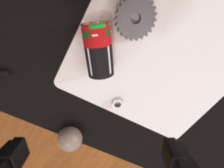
Before grasping the gear at (x=132, y=8), what lateral and vertical alignment move is needed, in centimetres? A rough figure will do. Just the number. Count right and down as positive.
Answer: (3, -7)
Could you work out how far sideways the hand has to go to line up with the nut at (x=117, y=105), in centimetres? A rough figure will do. Just the number. Count right as positive.
Answer: 2
How far should I advance the hand so its fingertips are level with the gear at (x=132, y=8), in centimetres? A rough figure will do. Just the number.
Answer: 14
How far ahead of the fingertips, in the direction they point, is the nut at (x=117, y=105), in centimetres? A rough figure will do. Just the number.
Answer: 15
